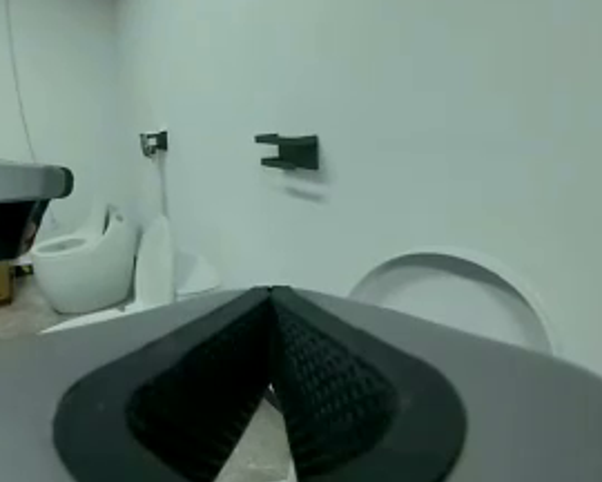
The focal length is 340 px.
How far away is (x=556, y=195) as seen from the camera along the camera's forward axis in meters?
0.515

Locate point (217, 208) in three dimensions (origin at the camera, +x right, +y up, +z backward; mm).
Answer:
(-347, 125, -1388)

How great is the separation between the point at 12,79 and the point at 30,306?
5.366 ft

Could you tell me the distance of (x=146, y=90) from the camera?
1.769 m

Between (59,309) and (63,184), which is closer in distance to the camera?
(63,184)

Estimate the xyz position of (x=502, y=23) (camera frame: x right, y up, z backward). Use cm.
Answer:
(37.6, 35.6, -46.9)

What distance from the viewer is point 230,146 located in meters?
1.201

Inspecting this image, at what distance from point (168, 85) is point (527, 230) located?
163.8 centimetres

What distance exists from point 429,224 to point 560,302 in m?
0.297

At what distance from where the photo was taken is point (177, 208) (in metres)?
1.733

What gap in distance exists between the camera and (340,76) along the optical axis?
763mm

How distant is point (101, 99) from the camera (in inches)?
87.09

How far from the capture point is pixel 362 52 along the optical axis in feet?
2.277

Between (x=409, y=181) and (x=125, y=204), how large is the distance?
2411mm

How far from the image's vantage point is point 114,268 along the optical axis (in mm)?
1940

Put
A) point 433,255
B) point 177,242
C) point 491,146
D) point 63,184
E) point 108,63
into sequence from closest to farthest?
point 63,184
point 433,255
point 491,146
point 177,242
point 108,63

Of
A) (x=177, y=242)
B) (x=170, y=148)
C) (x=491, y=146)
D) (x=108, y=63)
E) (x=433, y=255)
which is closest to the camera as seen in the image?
(x=433, y=255)

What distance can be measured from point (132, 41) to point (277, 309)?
2.420 metres

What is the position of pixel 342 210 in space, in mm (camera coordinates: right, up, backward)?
(108, 76, -889)

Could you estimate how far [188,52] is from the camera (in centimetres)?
128.4

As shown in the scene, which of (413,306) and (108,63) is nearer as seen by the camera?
(413,306)

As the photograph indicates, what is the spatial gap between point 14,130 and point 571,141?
2991 mm

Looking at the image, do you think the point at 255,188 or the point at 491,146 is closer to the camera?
the point at 491,146
